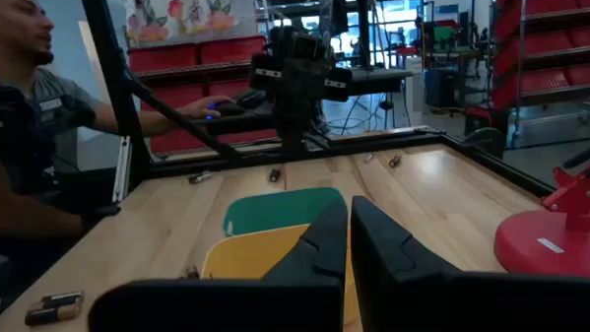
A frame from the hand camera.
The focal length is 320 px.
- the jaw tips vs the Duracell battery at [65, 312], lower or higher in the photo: higher
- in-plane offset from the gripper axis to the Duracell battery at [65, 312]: left 27.7cm, down 22.5cm
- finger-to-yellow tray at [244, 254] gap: 27.4cm
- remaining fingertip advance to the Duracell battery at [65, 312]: 16.7cm
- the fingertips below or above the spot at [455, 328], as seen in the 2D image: above
